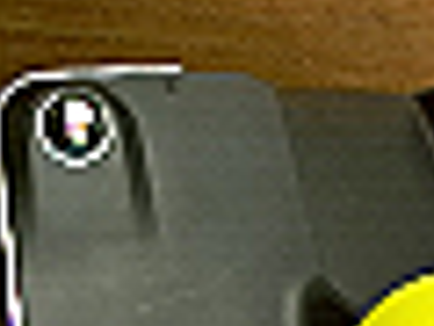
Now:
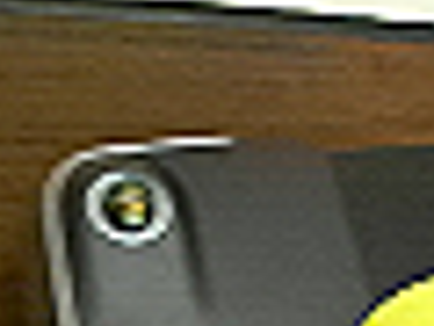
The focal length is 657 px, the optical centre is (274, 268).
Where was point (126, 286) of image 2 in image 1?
[68, 204]
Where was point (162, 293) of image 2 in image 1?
[104, 213]
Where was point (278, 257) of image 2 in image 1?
[222, 186]
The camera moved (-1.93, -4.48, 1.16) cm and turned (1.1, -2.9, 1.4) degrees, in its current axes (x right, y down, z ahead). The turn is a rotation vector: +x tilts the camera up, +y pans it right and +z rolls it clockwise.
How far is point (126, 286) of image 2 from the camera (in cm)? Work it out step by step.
In image 1: (68, 204)
Lens distortion: small
Corrected for the turn = (68, 204) rotated by (-1.1, 2.9, -1.4) degrees = (103, 222)
Parallax in y = 222 - 286 = -64 px
Pixels from centre = 222 - 268 = -46 px
Depth = (focal length × move down - pixels from centre × move ahead) / parallax = (657 × (-4.48) - (-46) × 1.16) / (-64) = (-2943.36 - (-53.36)) / (-64) = -2890 / (-64) = 45.2 cm
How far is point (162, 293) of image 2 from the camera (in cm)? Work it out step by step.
In image 1: (104, 213)
Lens distortion: small
Corrected for the turn = (104, 213) rotated by (-1.1, 2.9, -1.4) degrees = (138, 230)
Parallax in y = 230 - 293 = -63 px
Pixels from centre = 230 - 268 = -38 px
Depth = (focal length × move down - pixels from centre × move ahead) / parallax = (657 × (-4.48) - (-38) × 1.16) / (-63) = (-2943.36 - (-44.08)) / (-63) = -2899.28 / (-63) = 46.0 cm
